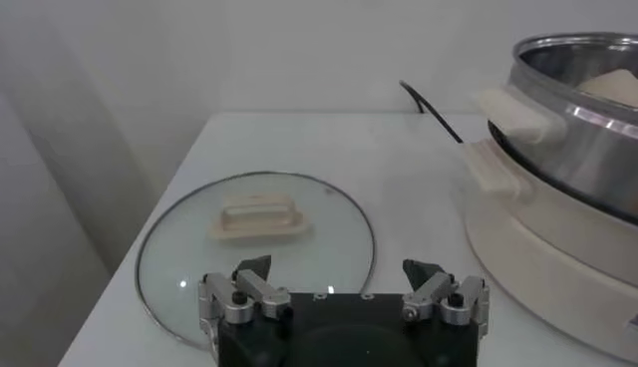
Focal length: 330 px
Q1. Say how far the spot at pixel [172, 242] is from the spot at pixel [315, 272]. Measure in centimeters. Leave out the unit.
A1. 17.7

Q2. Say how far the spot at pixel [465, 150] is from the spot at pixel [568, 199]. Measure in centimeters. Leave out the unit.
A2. 11.1

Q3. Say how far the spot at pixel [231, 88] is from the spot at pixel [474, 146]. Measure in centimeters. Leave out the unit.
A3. 48.6

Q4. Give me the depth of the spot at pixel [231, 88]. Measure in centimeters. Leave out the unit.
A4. 65.8

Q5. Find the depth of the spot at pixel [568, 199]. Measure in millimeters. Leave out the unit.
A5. 260

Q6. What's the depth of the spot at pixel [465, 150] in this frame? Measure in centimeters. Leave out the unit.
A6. 34.9

